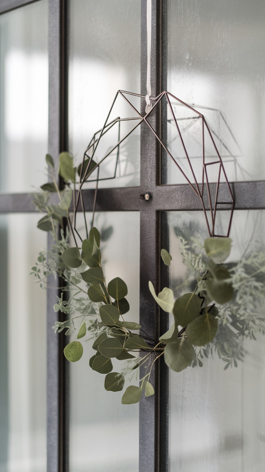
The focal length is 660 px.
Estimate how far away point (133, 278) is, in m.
1.19
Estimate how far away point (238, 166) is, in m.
1.03
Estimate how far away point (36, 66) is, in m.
1.40
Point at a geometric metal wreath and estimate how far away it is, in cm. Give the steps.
Pixel: (182, 152)
Edges: (94, 134), (225, 171)
Size in pixels = sqrt((225 - 94)^2 + (171 - 134)^2) = 136 px
True size: about 22.3 cm
Distance = focal length * true size / size in pixels = 660 * 22.3 / 136 = 108.2 cm
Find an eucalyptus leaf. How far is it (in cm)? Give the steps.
Pixel: (163, 298)
Edges: (149, 280), (172, 309)
Size in pixels = sqrt((172 - 149)^2 + (309 - 280)^2) = 37 px
True size: about 5.4 cm
Distance = focal length * true size / size in pixels = 660 * 5.4 / 37 = 96.3 cm
